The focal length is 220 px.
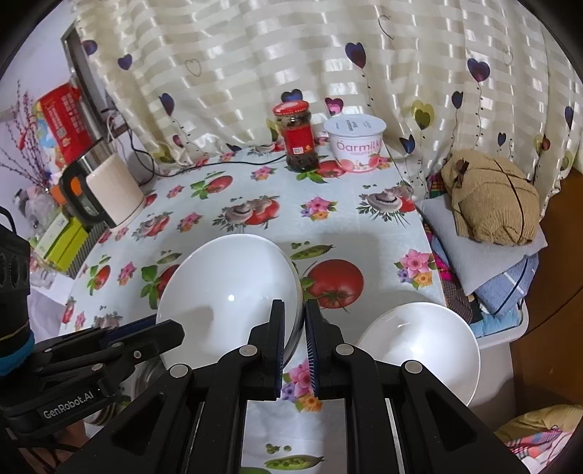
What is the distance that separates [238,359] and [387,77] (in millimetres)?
458

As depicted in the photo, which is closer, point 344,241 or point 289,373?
point 289,373

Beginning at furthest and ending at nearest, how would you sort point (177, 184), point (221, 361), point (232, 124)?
point (177, 184), point (232, 124), point (221, 361)

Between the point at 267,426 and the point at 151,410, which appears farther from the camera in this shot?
the point at 267,426

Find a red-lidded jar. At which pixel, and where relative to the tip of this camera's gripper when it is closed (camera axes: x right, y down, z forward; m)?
(297, 140), offset (0.011, -0.229, 0.243)

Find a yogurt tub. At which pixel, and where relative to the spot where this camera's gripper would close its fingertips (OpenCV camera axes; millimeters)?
(355, 142), offset (108, -213, 207)

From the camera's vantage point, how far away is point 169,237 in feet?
1.278

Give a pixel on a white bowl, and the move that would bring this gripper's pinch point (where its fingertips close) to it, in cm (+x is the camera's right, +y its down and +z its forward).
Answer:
(226,292), offset (-5.5, 0.0, 4.9)

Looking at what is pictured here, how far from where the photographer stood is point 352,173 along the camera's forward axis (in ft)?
1.292

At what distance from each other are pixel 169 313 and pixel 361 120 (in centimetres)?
42.4

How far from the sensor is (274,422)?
0.171 meters

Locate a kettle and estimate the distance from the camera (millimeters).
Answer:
(106,186), 395 millimeters

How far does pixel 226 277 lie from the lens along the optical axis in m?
0.178

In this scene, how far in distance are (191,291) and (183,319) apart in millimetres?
25

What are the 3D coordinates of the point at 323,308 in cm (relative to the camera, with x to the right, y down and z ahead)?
(3.7, 6.7, 24.2)

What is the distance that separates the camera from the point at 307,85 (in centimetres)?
38.3

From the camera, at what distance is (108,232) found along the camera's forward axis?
0.490 m

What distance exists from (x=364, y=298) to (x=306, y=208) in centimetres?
17.6

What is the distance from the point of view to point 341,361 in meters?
0.074

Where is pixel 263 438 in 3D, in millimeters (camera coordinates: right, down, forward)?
(-27, 188, 161)

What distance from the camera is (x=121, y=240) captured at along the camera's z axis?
43.6 centimetres
